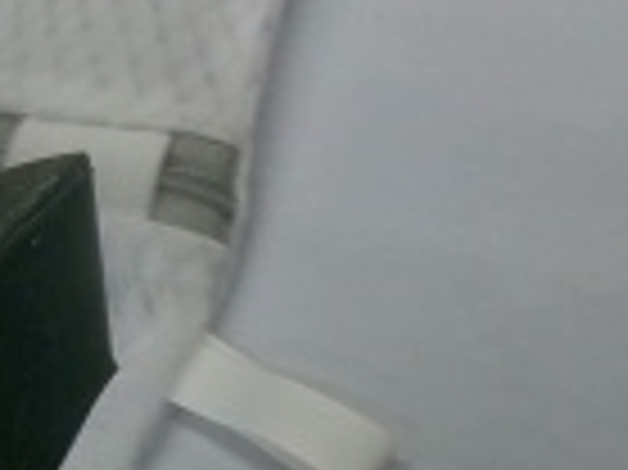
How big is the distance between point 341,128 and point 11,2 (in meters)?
0.086

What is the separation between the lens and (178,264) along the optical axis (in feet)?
0.533

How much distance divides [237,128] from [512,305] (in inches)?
2.42

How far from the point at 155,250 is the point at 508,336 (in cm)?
6.0

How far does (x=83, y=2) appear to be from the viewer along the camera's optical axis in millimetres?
211

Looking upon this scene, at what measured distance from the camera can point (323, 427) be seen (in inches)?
5.49

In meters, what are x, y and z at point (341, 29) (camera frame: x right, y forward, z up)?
(0.006, 0.186, 0.039)

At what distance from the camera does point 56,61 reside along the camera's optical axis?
7.94 inches

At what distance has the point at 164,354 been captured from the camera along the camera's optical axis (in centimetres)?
15.3

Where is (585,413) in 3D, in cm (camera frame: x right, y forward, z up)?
(3.7, 13.0, -2.4)

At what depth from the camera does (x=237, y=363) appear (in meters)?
0.150

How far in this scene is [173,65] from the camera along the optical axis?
0.191 metres

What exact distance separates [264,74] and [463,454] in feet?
0.276

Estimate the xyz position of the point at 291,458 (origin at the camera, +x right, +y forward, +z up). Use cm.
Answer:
(-0.3, 13.8, -3.1)

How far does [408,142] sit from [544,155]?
0.023 meters

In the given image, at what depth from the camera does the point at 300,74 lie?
182 millimetres

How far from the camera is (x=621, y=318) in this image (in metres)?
0.137

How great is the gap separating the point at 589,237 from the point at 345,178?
42mm
